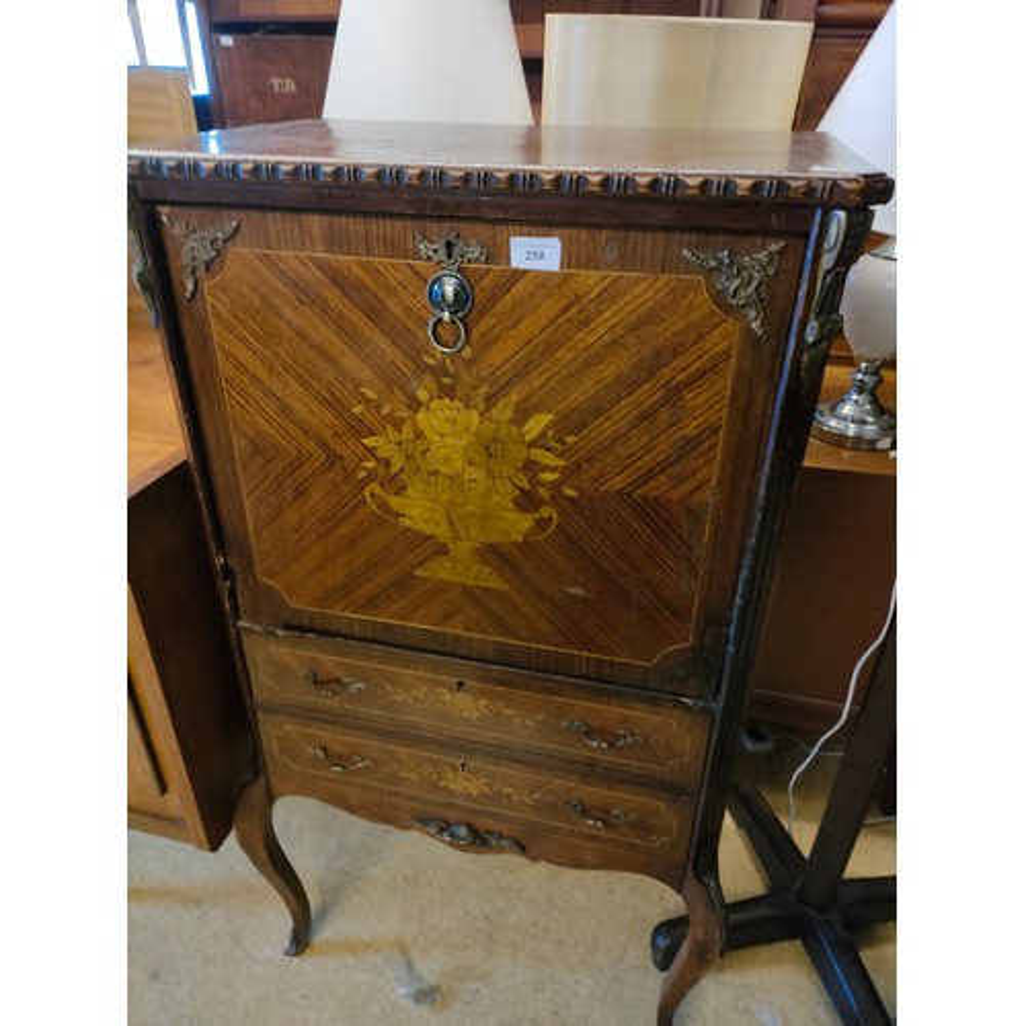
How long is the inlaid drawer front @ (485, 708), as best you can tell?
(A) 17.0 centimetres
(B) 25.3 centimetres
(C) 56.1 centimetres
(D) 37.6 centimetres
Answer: C
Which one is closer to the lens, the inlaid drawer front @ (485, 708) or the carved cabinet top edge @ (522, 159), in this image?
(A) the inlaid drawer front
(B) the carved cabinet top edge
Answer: B
